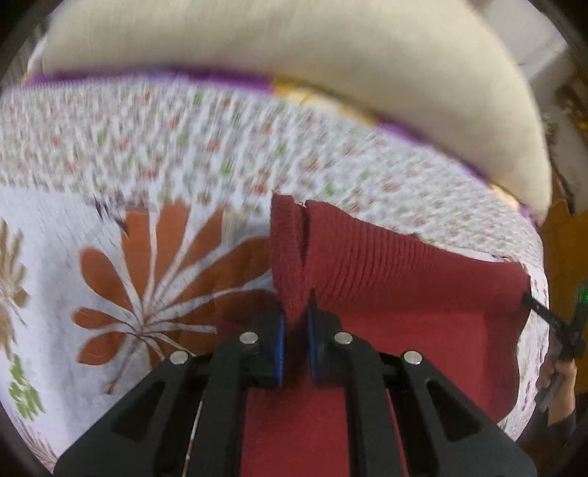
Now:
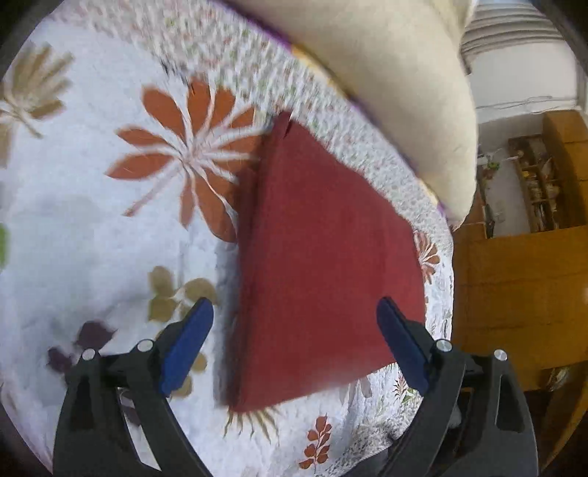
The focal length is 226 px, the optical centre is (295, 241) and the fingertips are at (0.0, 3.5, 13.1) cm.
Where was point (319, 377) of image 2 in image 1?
out of view
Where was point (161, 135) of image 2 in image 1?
[106, 312]
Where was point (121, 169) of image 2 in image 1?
[87, 356]
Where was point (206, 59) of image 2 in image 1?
[145, 168]
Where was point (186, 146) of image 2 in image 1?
[134, 315]
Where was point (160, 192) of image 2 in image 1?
[125, 371]
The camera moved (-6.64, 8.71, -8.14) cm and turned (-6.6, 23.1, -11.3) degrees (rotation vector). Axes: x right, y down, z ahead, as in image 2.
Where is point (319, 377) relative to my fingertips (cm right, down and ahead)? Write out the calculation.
In image 1: out of view, so can't triangulate
Depth by eye ≈ 21.7 cm
Right of the camera ≈ 2.6 cm
Down from the camera ≈ 15.1 cm
Offset = (right, down, depth) − fingertips = (2.6, 15.1, 21.7) − (0.0, 3.5, 13.1) = (2.6, 11.6, 8.6) cm
Between the fingers? no
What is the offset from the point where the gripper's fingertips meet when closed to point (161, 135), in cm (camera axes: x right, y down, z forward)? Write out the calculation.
In image 1: (106, 312)
Lens distortion: too large to triangulate
Depth by eye ≈ 13.4 cm
Right of the camera ≈ -10.1 cm
Down from the camera ≈ -7.9 cm
Offset = (right, down, depth) − fingertips = (-10.1, -7.9, 13.4) − (0.0, 3.5, 13.1) = (-10.1, -11.4, 0.3) cm
Between the fingers? no
